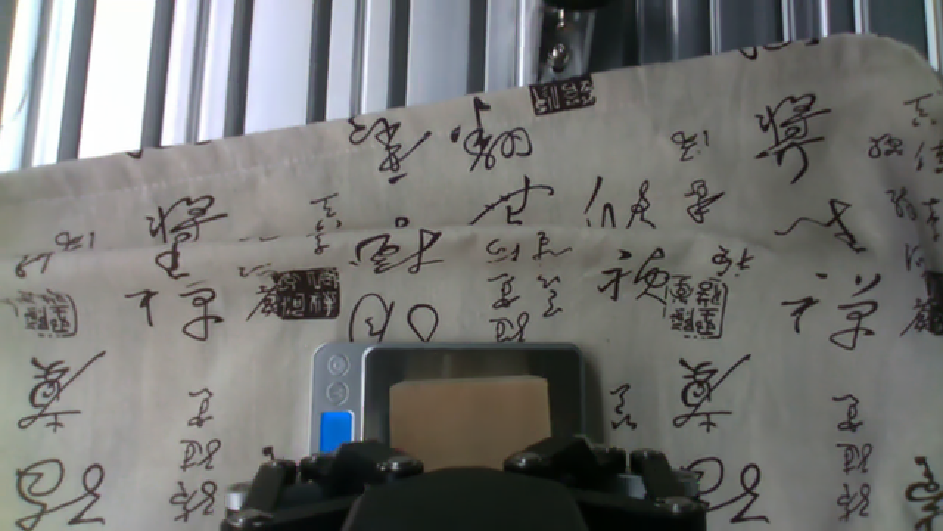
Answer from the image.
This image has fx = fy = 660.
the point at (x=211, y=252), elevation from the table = 3.4 centimetres
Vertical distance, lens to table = 31.3 centimetres
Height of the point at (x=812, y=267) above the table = 1.8 centimetres
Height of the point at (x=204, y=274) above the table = 2.6 centimetres
